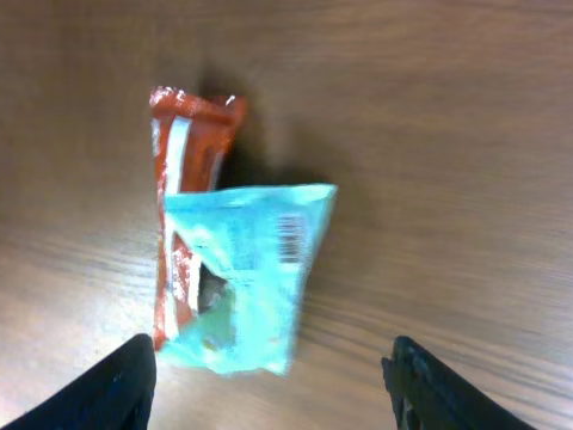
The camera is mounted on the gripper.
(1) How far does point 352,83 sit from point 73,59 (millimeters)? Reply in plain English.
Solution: Looks like 193 mm.
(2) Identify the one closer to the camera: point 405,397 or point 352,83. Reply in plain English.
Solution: That's point 405,397.
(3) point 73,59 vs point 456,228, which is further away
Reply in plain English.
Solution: Looks like point 73,59.
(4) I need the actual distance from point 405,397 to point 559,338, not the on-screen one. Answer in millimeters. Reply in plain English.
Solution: Roughly 148 mm in a straight line.
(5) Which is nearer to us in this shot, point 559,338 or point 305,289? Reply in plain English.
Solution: Point 559,338 is closer.
